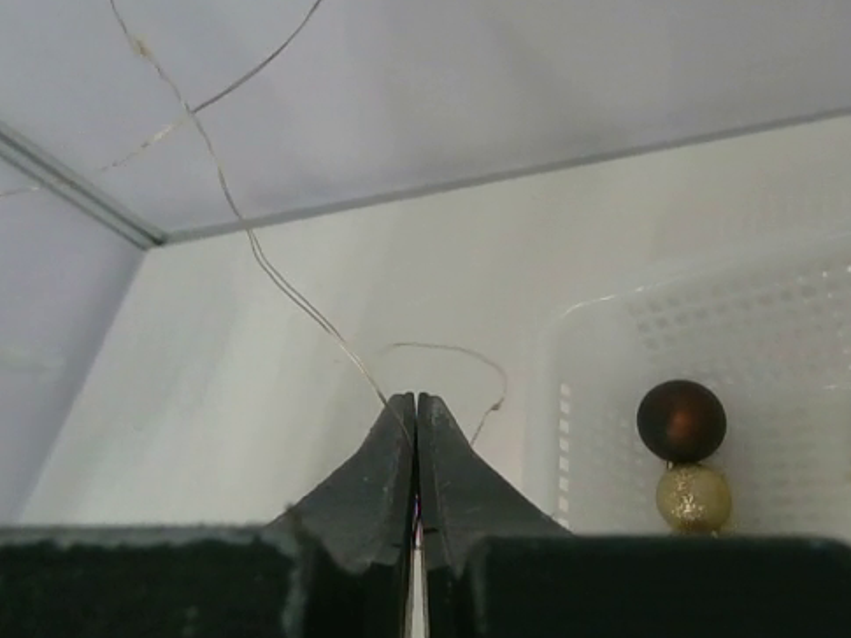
### Estimate the brown bauble at x=681, y=416's real width, not how big it looks in the image. Give it in metres.
Best guess: 0.046 metres.

### How far apart, point to point, are the white basket at x=786, y=328 and the brown bauble at x=681, y=416? Give it in metres.
About 0.071 metres.

### Find the depth of the brown bauble at x=681, y=416. Give it in metres.
0.371 metres.

